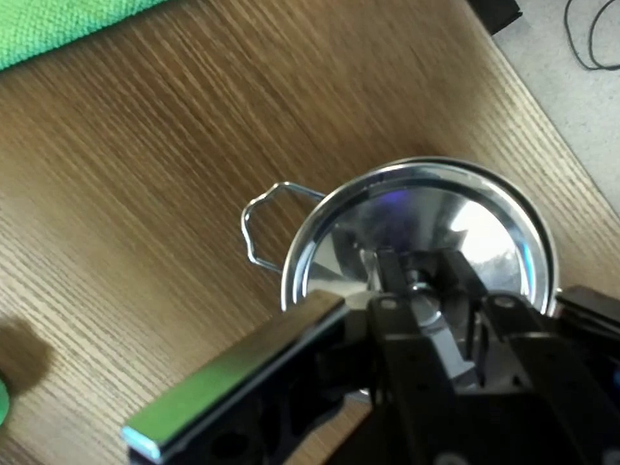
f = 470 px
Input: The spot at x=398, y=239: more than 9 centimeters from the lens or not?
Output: yes
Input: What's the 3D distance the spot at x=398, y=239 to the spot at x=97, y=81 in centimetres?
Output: around 13.7 centimeters
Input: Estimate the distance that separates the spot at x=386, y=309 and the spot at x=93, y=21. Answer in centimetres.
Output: around 15.8 centimeters
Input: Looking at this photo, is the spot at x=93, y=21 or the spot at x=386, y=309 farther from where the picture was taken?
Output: the spot at x=93, y=21
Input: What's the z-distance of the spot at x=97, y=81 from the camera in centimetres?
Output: around 19.9 centimeters
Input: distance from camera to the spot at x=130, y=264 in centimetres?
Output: around 21.7 centimeters
